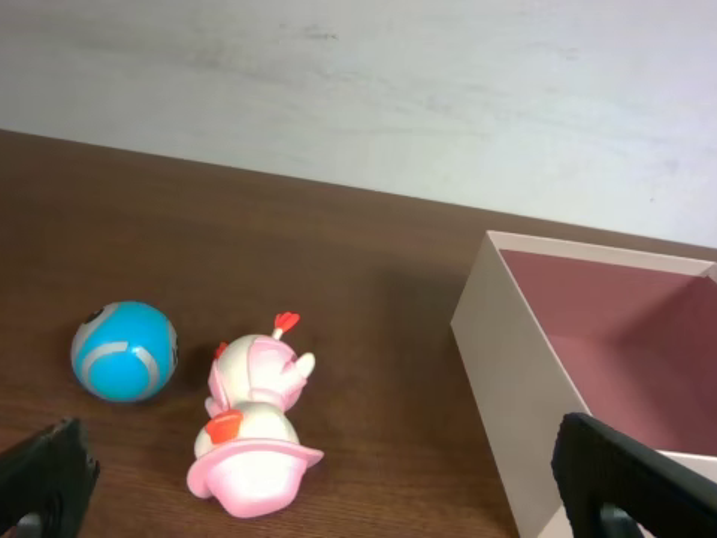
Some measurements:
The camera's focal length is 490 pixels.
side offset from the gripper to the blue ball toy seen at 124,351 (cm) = left 11
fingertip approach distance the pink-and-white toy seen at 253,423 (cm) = 11
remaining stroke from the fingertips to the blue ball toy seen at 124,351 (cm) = 15
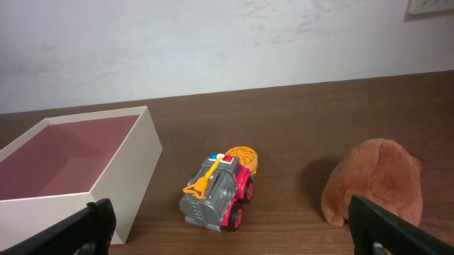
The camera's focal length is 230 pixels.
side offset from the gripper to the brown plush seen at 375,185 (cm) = right 14
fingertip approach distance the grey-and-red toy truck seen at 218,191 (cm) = 12
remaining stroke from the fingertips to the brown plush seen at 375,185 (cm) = 10
